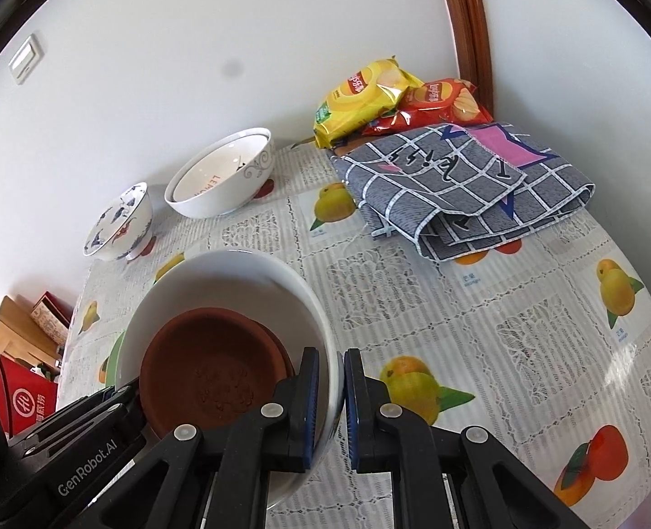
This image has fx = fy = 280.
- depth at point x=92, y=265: 20.2 in
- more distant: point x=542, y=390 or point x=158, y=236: point x=158, y=236
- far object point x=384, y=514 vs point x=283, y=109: point x=283, y=109
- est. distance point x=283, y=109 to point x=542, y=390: 22.1 in
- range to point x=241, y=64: 15.4 in
